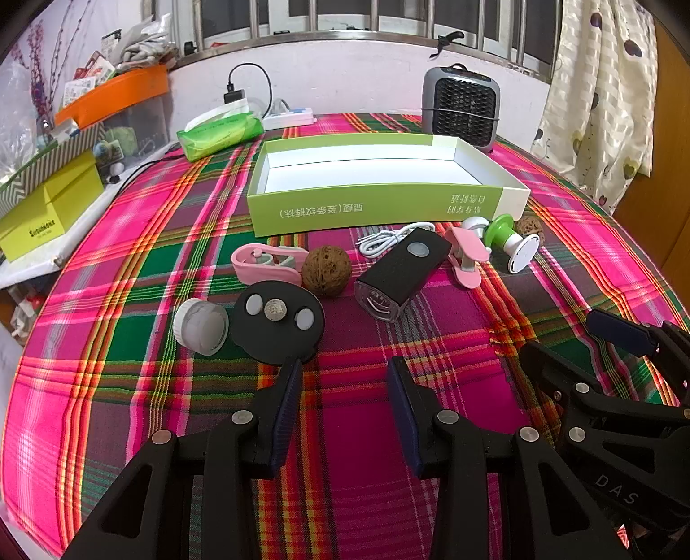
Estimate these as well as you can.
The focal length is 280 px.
Would you say the black bike light at (403, 271) sits under 70mm away from the camera?
no
For this photo, is the spot at (282, 420) or the white cap at (200, 326) closer to the camera?
the spot at (282, 420)
Say how much deeper the spot at (211, 159) sits than the black oval disc at (278, 324). I need it in mm.
about 228mm
Give me the range from the camera to the grey fan heater at (464, 104). I need it in mm.
about 308mm
Is the spot at (387, 392) less than 80mm out from the lens?
no
What is the depth value of the green tissue pack at (220, 133) (mm)?
about 361mm
Can you tell how far the power strip at (289, 117) is from the camera (mm)?
about 456mm
Distance of the black bike light at (403, 271) relative to the grey fan heater at (464, 104) (mm)?
about 328mm
